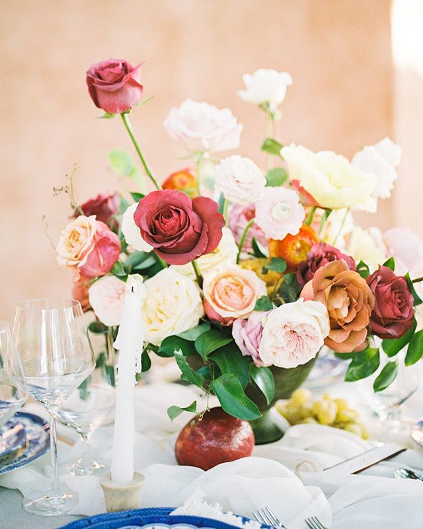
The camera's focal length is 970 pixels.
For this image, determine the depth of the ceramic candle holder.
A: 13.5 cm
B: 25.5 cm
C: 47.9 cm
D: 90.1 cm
D
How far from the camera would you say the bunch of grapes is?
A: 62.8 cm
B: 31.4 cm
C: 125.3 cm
C
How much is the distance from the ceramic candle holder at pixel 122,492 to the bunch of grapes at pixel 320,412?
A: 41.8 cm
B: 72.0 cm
A
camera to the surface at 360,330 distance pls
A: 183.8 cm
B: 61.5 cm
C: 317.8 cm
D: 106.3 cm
D
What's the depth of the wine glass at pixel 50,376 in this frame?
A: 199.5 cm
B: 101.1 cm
B
